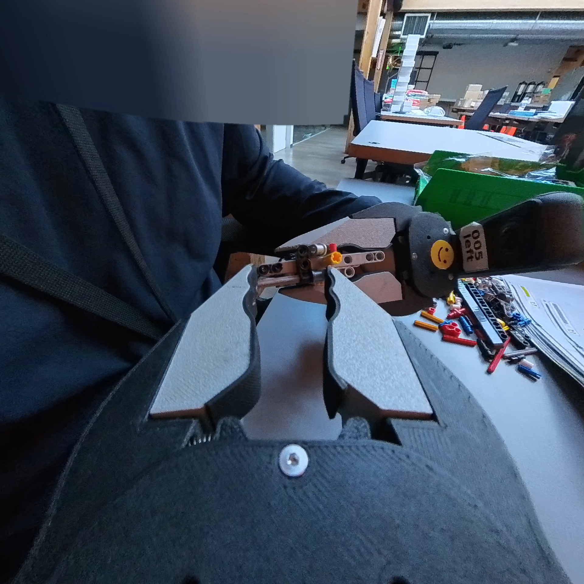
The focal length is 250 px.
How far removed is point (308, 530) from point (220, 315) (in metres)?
0.07

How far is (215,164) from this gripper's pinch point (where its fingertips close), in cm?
16.5

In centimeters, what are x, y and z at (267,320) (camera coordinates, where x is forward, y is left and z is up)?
(26.1, 2.6, -3.1)

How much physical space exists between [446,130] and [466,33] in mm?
6243

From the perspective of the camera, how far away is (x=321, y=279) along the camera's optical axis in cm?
15.1

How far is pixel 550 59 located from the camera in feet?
15.53

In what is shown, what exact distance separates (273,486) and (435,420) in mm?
43

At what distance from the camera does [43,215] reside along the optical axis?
125 mm

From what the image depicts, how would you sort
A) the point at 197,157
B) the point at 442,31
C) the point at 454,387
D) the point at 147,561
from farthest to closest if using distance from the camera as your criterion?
1. the point at 442,31
2. the point at 197,157
3. the point at 454,387
4. the point at 147,561

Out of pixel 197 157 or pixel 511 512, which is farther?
pixel 197 157

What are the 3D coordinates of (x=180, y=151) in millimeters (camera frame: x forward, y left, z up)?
(193, 88, 110)

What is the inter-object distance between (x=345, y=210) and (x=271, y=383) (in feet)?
0.76

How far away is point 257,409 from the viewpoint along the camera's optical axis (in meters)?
0.19

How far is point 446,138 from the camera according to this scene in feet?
3.08

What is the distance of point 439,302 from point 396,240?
5.61 inches

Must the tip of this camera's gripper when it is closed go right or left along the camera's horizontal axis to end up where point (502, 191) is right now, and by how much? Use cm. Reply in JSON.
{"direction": "right", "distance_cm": 34.0}

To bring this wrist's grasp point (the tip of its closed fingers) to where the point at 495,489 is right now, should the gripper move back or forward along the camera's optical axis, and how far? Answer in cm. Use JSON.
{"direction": "back", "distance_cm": 10.4}

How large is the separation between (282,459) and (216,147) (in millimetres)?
277

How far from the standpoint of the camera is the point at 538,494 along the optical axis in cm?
15.5

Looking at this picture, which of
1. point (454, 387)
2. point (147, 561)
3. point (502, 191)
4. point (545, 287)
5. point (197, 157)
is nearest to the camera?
point (147, 561)

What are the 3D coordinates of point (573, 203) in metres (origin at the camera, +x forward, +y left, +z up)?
(0.133, -0.153, 0.048)

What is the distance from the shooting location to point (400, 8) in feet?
16.39

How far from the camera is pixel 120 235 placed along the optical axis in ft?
0.52

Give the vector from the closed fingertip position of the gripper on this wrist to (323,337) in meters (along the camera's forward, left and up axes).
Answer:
(0.095, -0.032, -0.060)

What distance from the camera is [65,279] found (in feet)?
0.42

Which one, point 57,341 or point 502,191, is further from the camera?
point 502,191

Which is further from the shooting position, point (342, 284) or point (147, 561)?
point (342, 284)
